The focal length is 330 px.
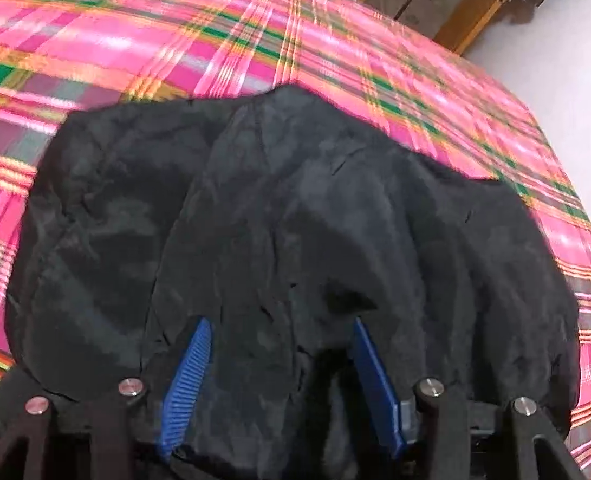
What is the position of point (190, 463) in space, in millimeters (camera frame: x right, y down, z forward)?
(-37, 83, 98)

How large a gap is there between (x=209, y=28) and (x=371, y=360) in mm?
453

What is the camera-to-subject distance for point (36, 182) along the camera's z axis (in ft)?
0.448

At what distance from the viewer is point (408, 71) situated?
0.612 m

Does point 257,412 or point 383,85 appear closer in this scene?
point 257,412

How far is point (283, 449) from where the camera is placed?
4.23 inches

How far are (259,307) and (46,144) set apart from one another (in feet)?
0.708

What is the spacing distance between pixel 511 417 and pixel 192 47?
16.80 inches

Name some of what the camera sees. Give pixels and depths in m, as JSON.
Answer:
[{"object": "pink plaid bedsheet", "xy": [174, 25], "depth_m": 0.351}, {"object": "crumpled black garment", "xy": [283, 210], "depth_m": 0.148}]

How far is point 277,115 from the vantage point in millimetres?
175

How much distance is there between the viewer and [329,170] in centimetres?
16.7

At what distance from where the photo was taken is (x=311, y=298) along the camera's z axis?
0.437 feet

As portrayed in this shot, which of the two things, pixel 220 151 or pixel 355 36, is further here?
pixel 355 36

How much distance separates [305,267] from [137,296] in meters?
0.070

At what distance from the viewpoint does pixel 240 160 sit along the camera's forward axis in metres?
0.153

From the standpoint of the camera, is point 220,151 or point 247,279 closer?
point 247,279

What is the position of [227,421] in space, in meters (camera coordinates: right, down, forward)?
(-0.024, 0.067, 0.107)

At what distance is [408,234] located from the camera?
0.559ft
